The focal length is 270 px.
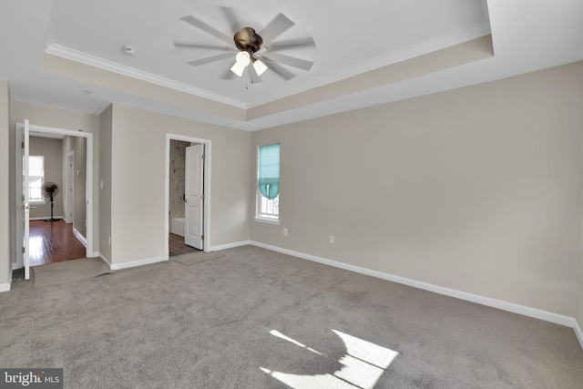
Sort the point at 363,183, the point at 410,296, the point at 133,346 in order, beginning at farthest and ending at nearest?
the point at 363,183
the point at 410,296
the point at 133,346

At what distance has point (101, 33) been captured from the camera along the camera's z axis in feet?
8.42

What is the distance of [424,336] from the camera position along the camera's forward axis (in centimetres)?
235

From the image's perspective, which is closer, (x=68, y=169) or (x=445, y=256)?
(x=445, y=256)

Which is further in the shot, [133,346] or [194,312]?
[194,312]

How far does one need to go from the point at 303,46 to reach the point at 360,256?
2950mm

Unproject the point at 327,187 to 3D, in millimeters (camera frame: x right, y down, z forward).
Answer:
(598, -121, 4469)

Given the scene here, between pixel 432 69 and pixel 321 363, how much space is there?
2893 mm

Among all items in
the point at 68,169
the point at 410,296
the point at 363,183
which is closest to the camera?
the point at 410,296

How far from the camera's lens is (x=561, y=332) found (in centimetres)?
246

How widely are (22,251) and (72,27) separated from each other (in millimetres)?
3384

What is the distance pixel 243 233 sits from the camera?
5.71 meters

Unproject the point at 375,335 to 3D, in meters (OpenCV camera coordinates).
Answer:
(0.74, 1.24, 2.37)

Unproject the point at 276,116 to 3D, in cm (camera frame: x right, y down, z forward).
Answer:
(-25, -130, 446)

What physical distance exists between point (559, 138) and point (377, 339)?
2.59m

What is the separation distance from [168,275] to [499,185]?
14.0 ft

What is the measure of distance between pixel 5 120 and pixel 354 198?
4393 millimetres

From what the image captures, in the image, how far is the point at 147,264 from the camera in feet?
14.0

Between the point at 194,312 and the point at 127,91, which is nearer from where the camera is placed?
the point at 194,312

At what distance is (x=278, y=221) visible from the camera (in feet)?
17.2

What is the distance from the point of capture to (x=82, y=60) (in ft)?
9.91

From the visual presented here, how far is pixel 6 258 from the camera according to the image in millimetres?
3121

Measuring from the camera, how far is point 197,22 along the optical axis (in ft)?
6.65
